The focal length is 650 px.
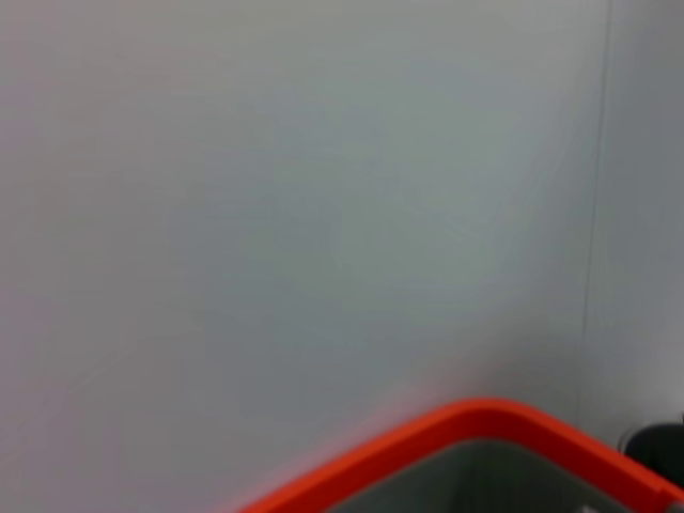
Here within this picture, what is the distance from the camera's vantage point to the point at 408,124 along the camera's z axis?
30.8 cm

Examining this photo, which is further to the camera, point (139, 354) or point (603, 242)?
point (603, 242)

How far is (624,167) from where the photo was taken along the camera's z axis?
41.1 cm

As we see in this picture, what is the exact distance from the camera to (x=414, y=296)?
35.0 cm

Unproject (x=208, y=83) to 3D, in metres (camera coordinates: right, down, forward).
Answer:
(-0.049, -0.069, 0.254)

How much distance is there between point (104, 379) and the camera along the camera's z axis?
0.902 ft

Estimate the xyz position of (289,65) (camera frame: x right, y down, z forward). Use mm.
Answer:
(-19, -80, 268)

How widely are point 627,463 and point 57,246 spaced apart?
29.1 centimetres

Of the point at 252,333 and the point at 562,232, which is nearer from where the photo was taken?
the point at 252,333

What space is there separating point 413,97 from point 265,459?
0.20m

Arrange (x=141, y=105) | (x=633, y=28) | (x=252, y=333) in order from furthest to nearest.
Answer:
(x=633, y=28), (x=252, y=333), (x=141, y=105)

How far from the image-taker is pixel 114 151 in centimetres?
24.5

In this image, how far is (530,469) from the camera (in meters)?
0.38

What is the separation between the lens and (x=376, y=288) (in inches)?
13.11

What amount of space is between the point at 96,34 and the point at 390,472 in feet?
0.89

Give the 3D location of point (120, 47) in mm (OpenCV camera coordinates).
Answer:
(-76, -76, 234)

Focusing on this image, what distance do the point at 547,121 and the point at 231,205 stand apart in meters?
0.19

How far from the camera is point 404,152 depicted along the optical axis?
0.31m

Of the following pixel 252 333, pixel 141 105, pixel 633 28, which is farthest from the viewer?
pixel 633 28

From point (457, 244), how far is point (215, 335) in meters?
0.14

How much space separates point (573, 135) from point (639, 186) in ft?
0.28

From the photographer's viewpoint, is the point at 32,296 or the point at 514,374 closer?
the point at 32,296

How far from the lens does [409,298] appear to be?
34.8 cm
